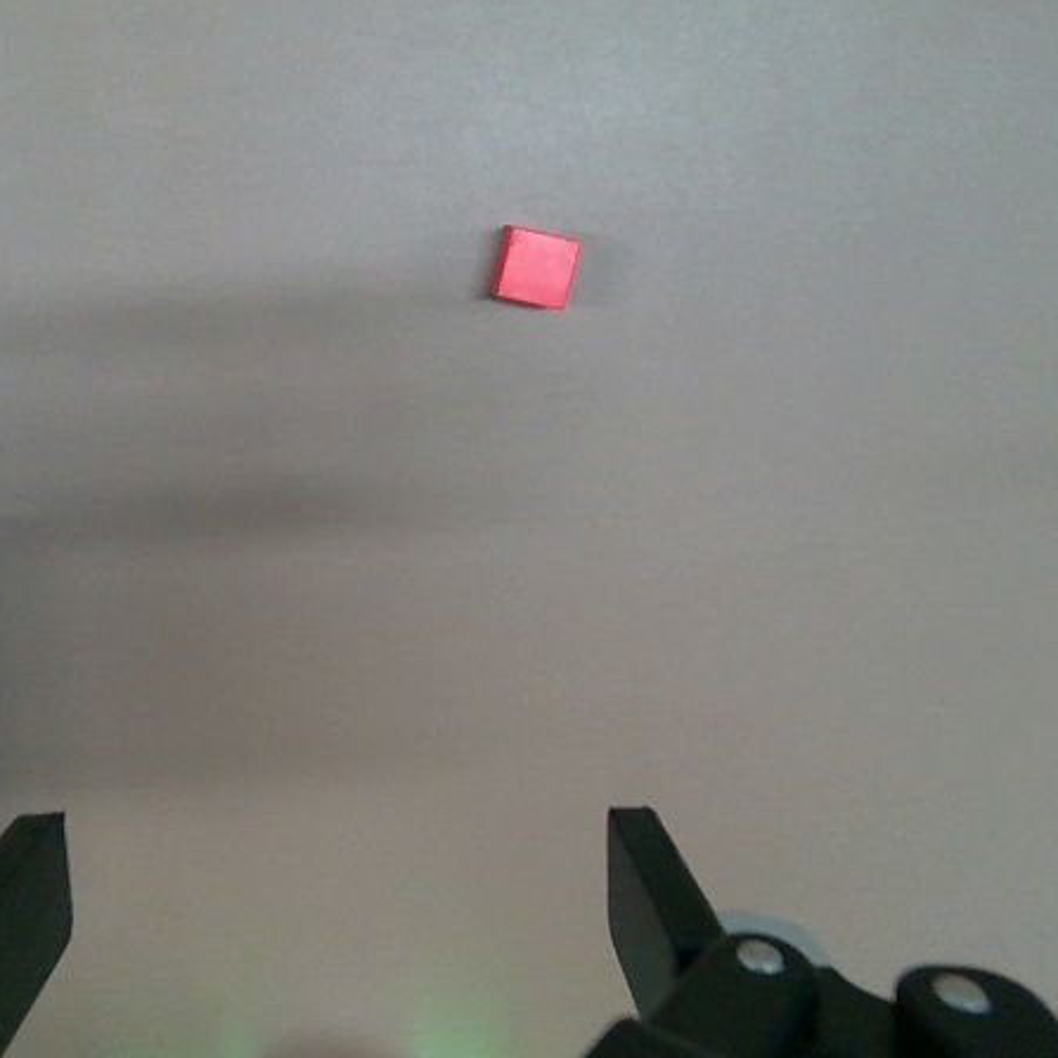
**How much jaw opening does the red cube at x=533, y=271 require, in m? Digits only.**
0.038

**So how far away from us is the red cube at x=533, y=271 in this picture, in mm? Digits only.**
455

